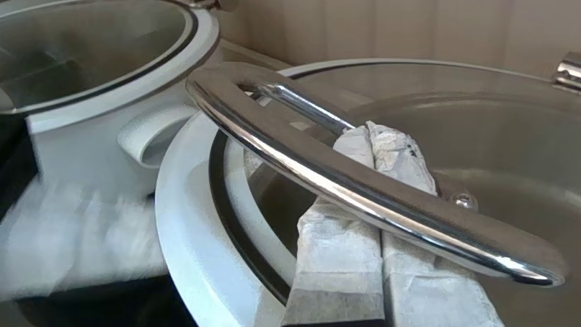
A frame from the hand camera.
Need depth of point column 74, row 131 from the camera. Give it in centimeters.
40.3 cm
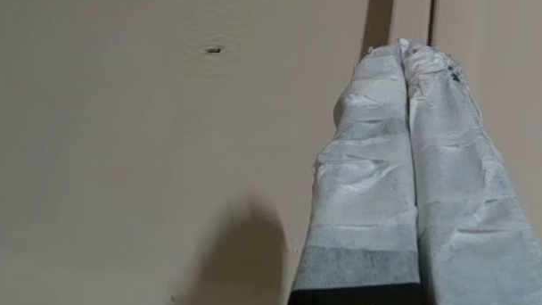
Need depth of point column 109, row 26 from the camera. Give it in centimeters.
24.6 cm
